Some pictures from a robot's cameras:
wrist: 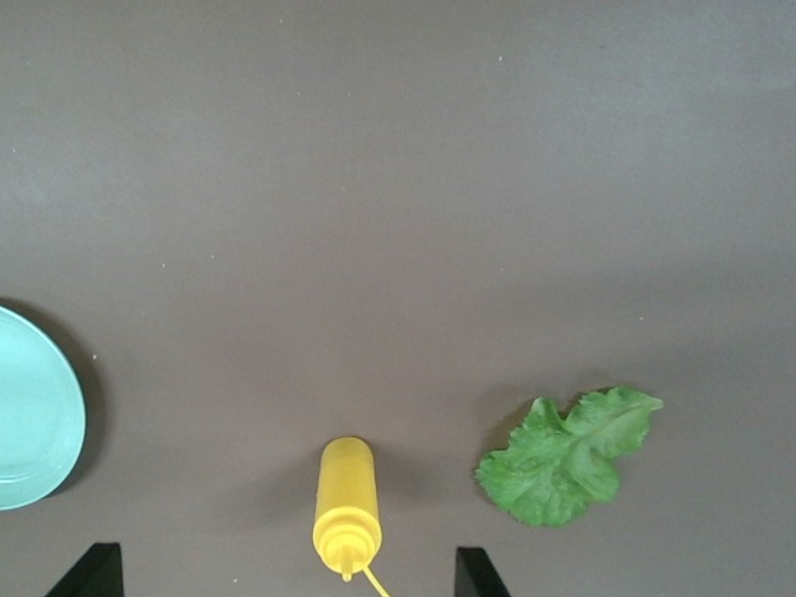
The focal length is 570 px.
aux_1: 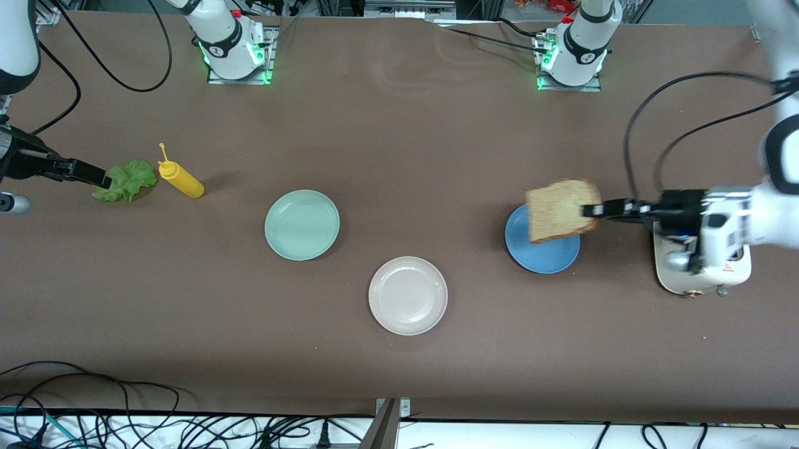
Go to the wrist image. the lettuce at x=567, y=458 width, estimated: 98 mm.
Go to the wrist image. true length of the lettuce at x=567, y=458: 138 mm.
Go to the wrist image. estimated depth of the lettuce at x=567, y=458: 502 mm.
